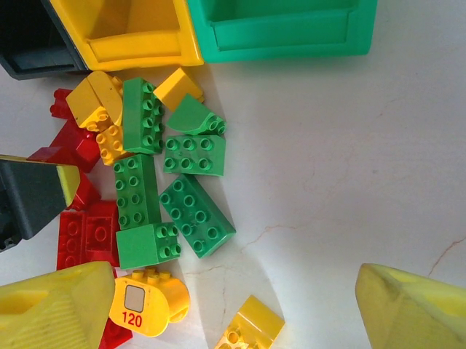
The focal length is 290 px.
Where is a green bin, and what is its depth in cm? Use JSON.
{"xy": [284, 46], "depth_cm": 19.8}
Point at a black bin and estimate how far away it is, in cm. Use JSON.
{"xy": [28, 62], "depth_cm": 29.9}
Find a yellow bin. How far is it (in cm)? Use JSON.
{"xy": [138, 52], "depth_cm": 24.2}
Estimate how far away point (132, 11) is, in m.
0.294
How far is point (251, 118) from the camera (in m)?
0.239
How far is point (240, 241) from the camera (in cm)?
23.1
